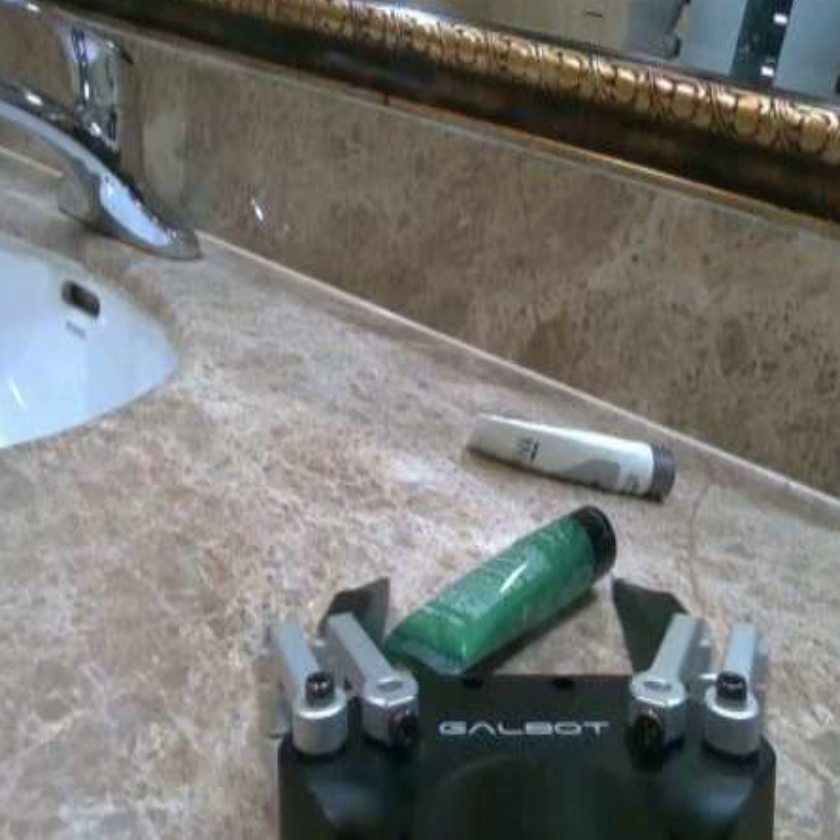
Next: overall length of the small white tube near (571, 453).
11.5 cm

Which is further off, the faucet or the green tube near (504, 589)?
The faucet

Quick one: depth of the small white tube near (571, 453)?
33.4 cm

